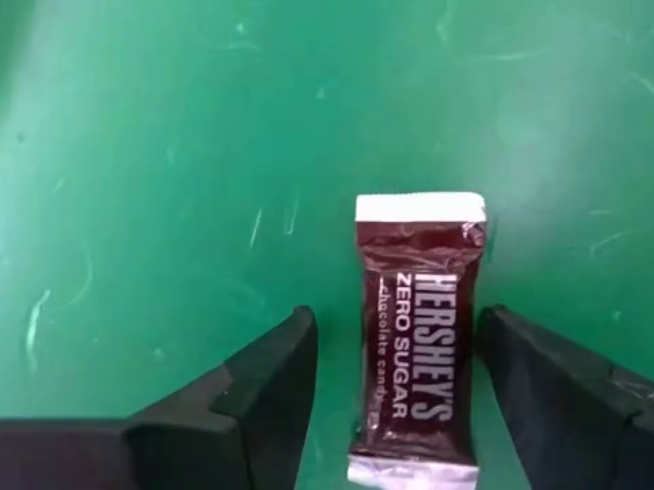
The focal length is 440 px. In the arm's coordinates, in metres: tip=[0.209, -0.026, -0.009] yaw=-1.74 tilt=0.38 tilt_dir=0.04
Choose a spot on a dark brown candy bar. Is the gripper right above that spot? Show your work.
Dark brown candy bar: pixel (421, 230)
Going straight down, the gripper lands at: (404, 326)
Gap right in the image ≈ 0.004 m
Gap up in the image ≈ 0.024 m
Image right, in the arm's axes = (cos(yaw), sin(yaw)) = (cos(-1.74), sin(-1.74)) = (-0.168, -0.986)
Image up, in the arm's axes = (-sin(yaw), cos(yaw)) = (0.986, -0.168)
Move = gap right · image right + gap up · image up = 0.004 · (-0.168, -0.986) + 0.024 · (0.986, -0.168) = (0.023, -0.008) m
Target = tip + move = (0.209, -0.026) + (0.023, -0.008) = (0.232, -0.034) m
Length of the move = √(0.023² + (-0.008)²) = 0.024 m
Lined up (within 0.02 m)? 0.024 ≥ 0.02, so no
